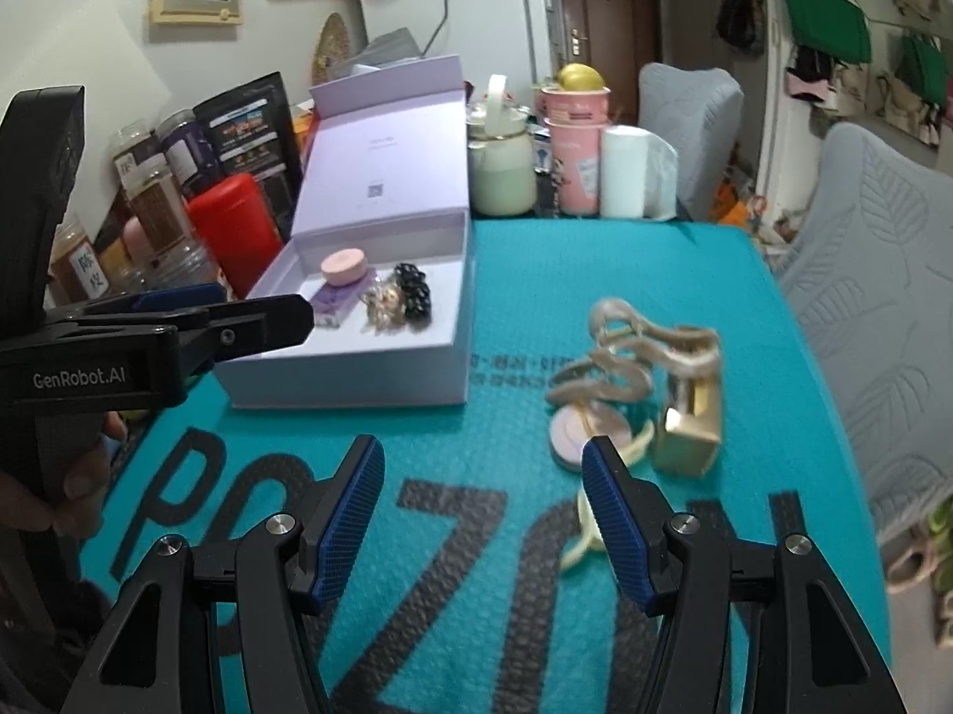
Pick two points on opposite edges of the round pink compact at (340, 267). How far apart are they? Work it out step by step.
Physical span ≈ 4.9 cm
Opposite edges: (323, 275), (366, 258)
Span in pixels = √((366 − 323)² + (275 − 258)²) = 46 px
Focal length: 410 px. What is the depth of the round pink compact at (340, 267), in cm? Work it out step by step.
Depth = focal length × physical span / span in pixels = 410 × 4.9 / 46 = 43.7 cm
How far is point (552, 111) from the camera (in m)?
0.45
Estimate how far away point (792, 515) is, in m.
0.19
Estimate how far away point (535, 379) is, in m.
0.31
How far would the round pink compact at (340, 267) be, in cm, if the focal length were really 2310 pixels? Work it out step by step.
Depth = focal length × physical span / span in pixels = 2310 × 4.9 / 46 = 246.1 cm
